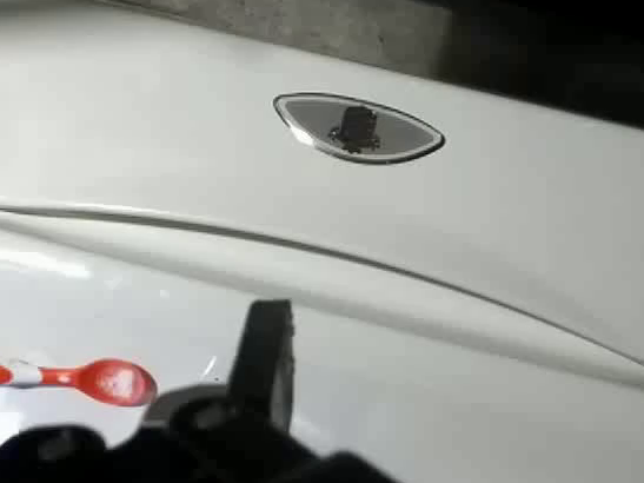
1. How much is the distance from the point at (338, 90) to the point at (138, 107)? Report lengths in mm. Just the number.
110
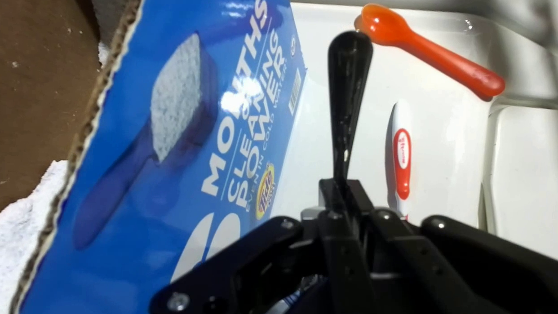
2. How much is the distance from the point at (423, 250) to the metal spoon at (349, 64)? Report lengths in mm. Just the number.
86
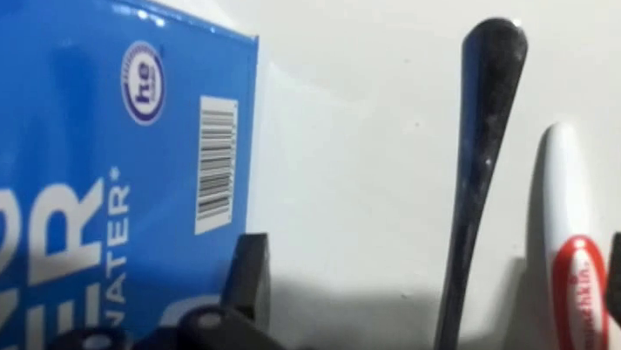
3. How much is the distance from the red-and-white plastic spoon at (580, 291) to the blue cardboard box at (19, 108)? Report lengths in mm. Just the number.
157
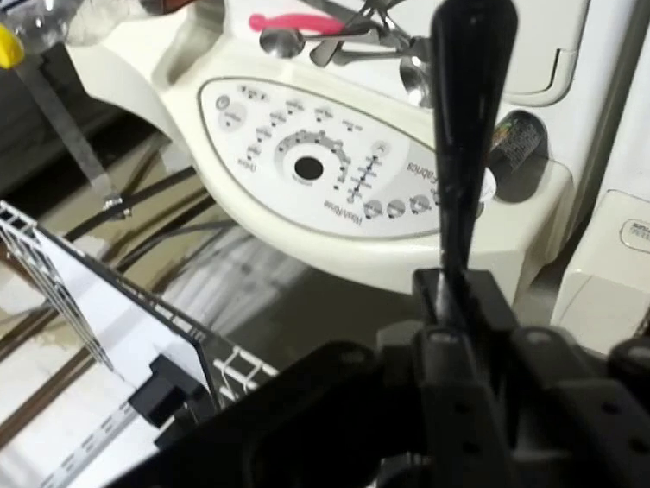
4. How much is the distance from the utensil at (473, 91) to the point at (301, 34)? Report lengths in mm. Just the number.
525
